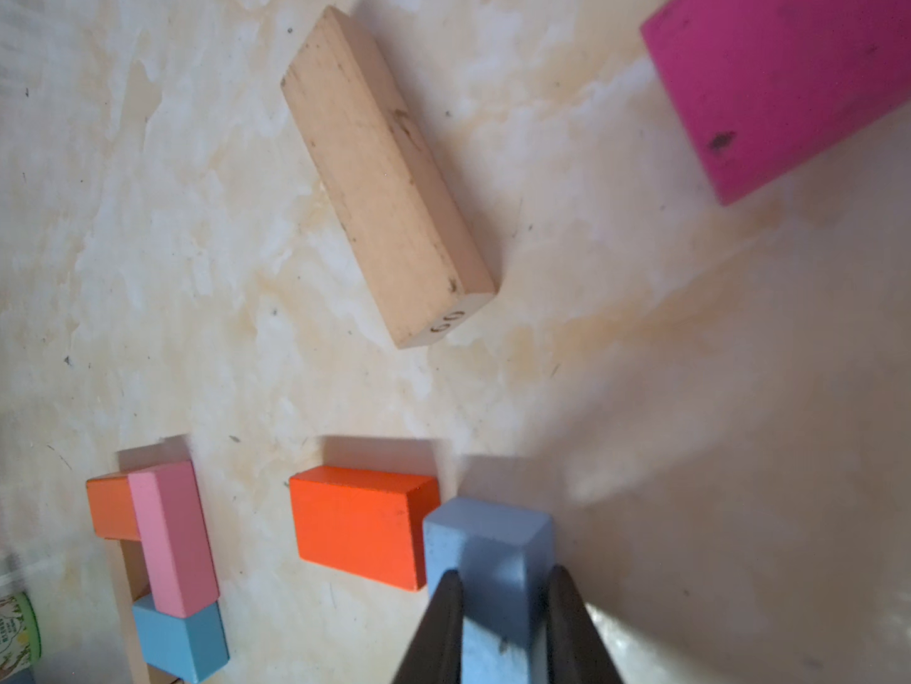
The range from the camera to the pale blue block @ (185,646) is 0.183 metres.
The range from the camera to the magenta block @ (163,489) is 0.179 metres.
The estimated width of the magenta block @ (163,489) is 0.030 metres.
